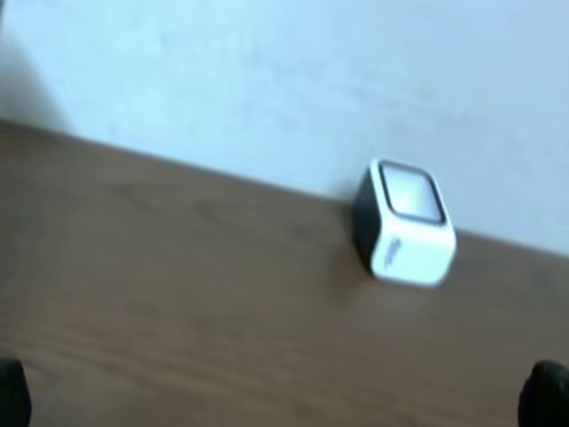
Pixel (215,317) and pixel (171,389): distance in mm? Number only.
83
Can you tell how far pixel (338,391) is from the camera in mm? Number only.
384
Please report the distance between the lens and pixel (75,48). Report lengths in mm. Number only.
554
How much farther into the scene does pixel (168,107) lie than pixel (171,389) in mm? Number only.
263
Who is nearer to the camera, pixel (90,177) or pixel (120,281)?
pixel (120,281)
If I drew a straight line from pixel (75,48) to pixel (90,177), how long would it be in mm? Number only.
147
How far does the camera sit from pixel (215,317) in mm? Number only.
410
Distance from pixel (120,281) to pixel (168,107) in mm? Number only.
259
